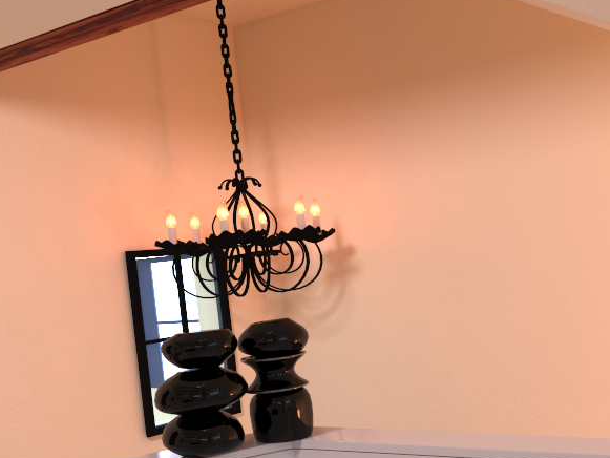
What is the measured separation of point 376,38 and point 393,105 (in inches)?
9.9

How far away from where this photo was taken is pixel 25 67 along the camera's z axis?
2998 mm

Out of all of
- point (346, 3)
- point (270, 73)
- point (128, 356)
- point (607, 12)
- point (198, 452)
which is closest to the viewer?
point (198, 452)

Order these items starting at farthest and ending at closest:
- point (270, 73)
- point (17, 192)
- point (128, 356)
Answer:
point (270, 73) > point (128, 356) > point (17, 192)

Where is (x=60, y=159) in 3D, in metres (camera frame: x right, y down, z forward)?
(-0.78, -0.22, 3.04)

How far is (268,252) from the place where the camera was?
3.05 metres

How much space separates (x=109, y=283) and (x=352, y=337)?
0.90 m

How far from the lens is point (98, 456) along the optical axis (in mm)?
3027

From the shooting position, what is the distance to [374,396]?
3.37m

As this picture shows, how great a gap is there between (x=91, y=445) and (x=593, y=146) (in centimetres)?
184

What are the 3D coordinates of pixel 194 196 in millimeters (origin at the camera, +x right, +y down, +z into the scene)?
(-405, -117, 3475)

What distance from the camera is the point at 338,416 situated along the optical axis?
3.48m

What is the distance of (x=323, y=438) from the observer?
1.55 m

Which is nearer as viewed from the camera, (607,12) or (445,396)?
(607,12)

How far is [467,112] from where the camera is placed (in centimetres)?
308

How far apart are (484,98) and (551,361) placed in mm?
884

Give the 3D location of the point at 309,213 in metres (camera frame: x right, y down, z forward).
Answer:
(0.02, -0.06, 3.52)

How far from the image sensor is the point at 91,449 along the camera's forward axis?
301 centimetres

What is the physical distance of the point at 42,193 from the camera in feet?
9.76

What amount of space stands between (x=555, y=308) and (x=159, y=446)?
1427 mm

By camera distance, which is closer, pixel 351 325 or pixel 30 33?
pixel 30 33

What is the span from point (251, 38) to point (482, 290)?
1.39 meters
